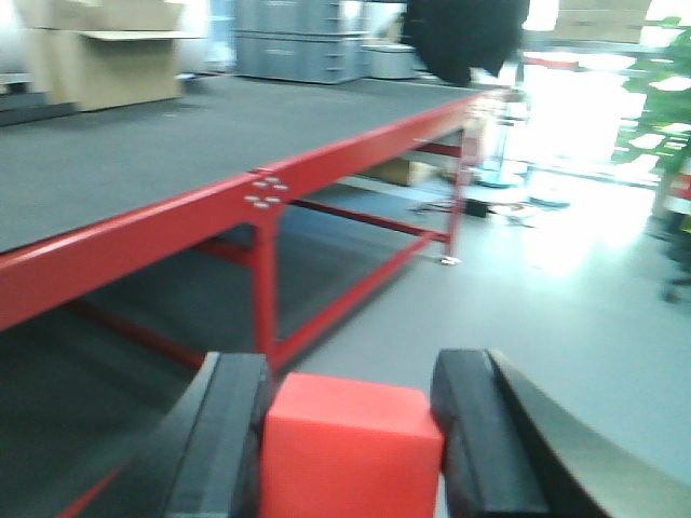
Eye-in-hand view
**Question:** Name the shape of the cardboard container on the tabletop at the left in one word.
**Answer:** Rectangular

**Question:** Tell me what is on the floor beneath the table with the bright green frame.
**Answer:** The table's frame is red, not green, and a cardboard box is on the floor beneath it.

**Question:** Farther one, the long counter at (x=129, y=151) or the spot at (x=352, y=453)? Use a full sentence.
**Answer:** Of the long counter at (x=129, y=151) and the spot at (x=352, y=453), the more remote from the camera is the long counter.

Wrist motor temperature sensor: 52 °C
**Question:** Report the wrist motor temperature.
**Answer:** 52 °C

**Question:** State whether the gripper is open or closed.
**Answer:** The gripper is closed around a red object.

